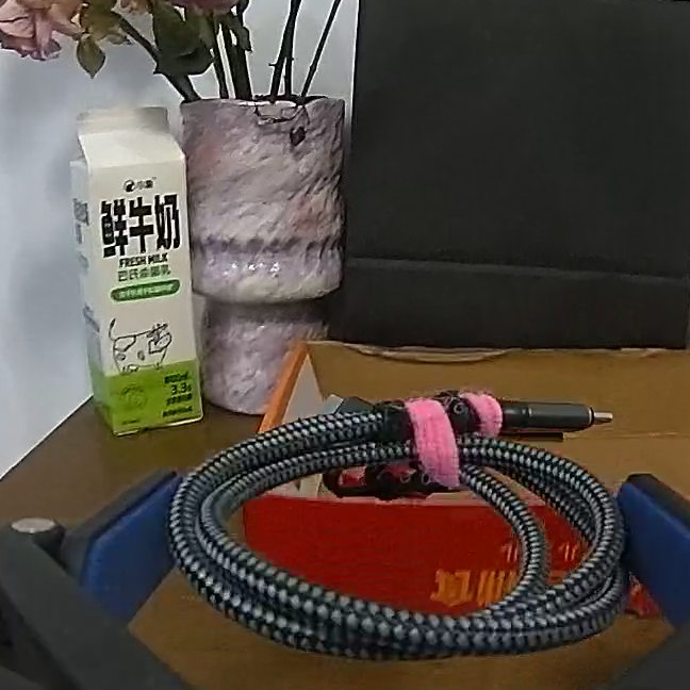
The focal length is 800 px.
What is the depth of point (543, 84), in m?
0.54
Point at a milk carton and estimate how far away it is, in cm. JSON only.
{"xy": [128, 173], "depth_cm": 52.1}
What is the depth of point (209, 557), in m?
0.12
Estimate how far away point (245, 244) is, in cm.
55.6
